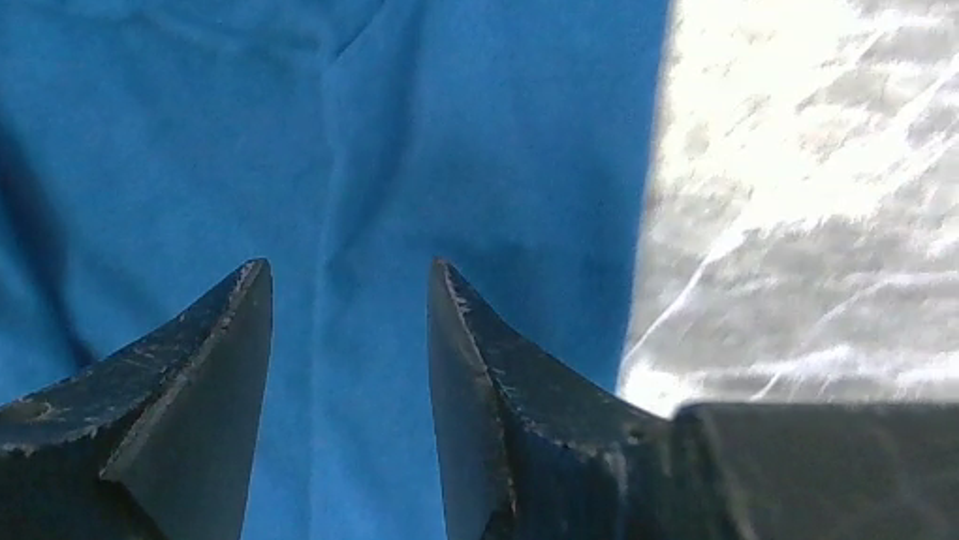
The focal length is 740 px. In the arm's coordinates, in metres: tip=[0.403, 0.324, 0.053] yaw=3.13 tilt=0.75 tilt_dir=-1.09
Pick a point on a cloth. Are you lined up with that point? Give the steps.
Cloth: pixel (125, 17)
Where the gripper would land, going straight down: (407, 236)
Offset right in the image ≈ -0.082 m
Offset up in the image ≈ 0.052 m
Image right, in the arm's axes = (cos(yaw), sin(yaw)) = (cos(3.13), sin(3.13)) = (-1.000, 0.012)
Image up, in the arm's axes = (-sin(yaw), cos(yaw)) = (-0.012, -1.000)
Move = offset right × image right + offset up × image up = -0.082 × (-1.000, 0.012) + 0.052 × (-0.012, -1.000) = (0.081, -0.053) m
Goal = tip + move = (0.403, 0.324) + (0.081, -0.053) = (0.484, 0.271) m
Length of the move = √(0.081² + (-0.053)²) = 0.097 m
Lined up (within 0.02 m)? 0.097 ≥ 0.02, so no
